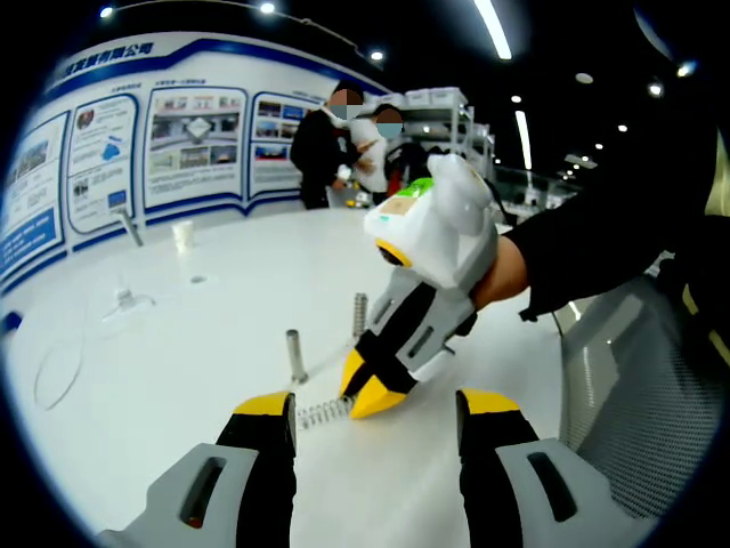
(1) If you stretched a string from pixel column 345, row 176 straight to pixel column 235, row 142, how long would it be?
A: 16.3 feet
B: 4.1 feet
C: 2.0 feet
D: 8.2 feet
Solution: B
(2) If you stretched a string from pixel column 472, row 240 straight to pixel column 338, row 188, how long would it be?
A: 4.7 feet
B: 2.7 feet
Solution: A
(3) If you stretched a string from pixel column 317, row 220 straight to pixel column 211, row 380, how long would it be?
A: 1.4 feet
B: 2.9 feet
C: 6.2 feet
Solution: B
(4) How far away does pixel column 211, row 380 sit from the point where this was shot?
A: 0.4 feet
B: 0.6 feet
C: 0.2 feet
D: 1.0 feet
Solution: B
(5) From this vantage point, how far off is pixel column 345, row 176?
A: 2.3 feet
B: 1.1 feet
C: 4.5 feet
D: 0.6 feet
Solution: C
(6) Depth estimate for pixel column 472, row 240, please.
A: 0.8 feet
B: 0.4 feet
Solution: B
